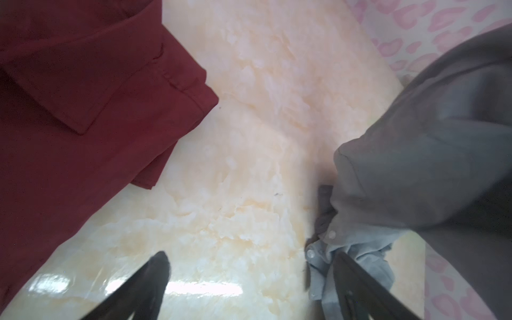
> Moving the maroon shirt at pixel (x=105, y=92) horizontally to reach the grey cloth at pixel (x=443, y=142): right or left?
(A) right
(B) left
(A)
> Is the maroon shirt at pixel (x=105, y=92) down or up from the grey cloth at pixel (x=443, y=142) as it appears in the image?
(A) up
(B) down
(A)
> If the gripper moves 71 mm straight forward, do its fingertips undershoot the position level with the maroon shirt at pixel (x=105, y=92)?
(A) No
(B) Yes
(B)
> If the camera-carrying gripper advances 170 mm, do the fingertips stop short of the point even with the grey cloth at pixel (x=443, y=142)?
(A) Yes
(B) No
(B)
